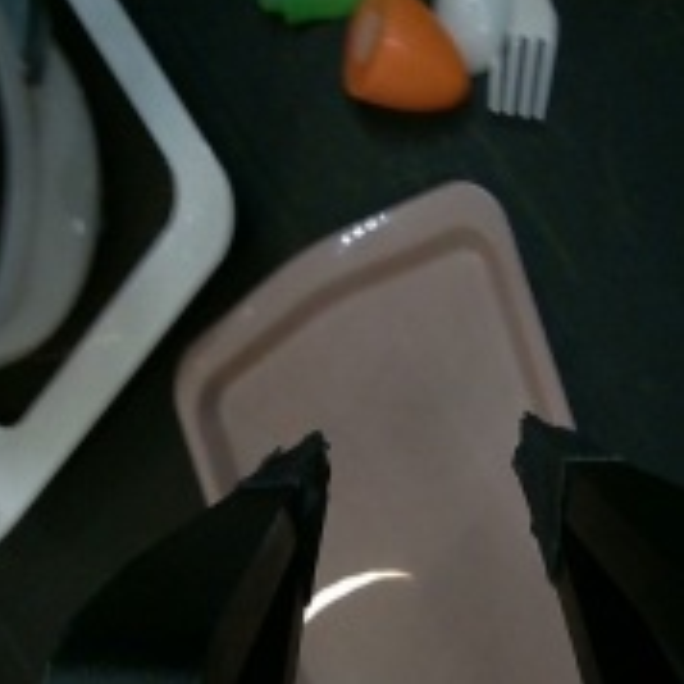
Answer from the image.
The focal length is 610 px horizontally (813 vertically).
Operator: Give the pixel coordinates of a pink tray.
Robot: column 401, row 340
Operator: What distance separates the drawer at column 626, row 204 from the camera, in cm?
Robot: No drawer in view, so I can't say.
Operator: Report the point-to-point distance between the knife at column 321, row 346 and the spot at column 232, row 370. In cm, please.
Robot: I can't spot any knife.
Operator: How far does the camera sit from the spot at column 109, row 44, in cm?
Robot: About 22.8 cm.
